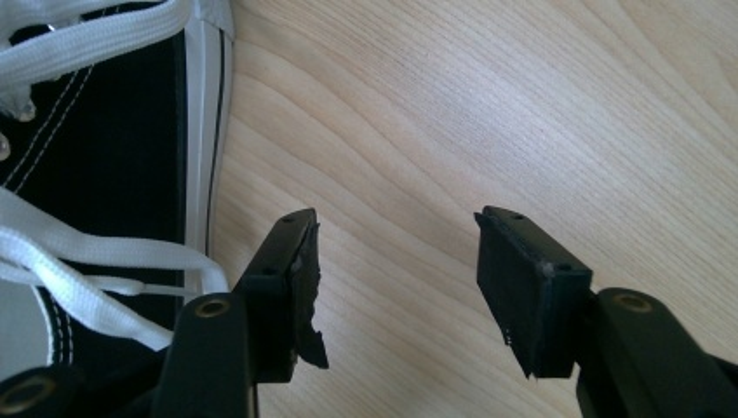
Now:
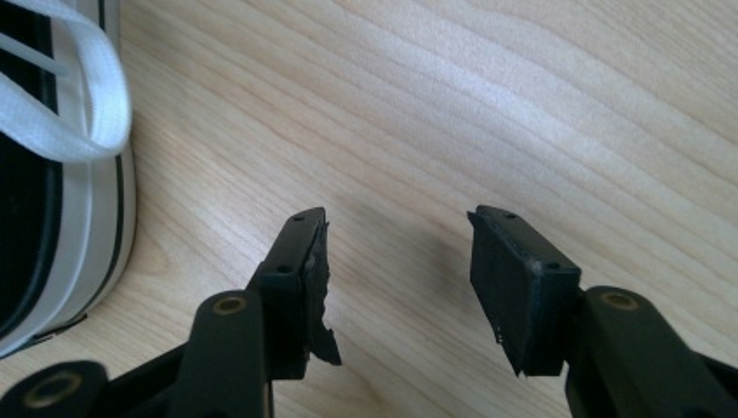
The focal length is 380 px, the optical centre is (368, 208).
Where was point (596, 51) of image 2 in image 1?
hidden
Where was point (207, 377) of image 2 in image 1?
on the gripper
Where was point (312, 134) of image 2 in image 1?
[349, 306]
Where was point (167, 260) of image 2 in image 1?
hidden
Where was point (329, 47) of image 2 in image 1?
[366, 242]
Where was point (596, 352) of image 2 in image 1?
on the gripper
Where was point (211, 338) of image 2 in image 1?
on the gripper
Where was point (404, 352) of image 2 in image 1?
out of view
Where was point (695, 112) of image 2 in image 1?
hidden
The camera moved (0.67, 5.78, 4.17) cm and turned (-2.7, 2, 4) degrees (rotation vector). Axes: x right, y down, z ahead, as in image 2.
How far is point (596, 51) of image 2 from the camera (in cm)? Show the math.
Match in image 1: hidden, so can't triangulate
Estimated depth ~ 11.9 cm
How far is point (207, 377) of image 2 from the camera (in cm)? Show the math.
Match in image 1: it moves with the camera, so can't triangulate
Estimated depth ~ 5.1 cm
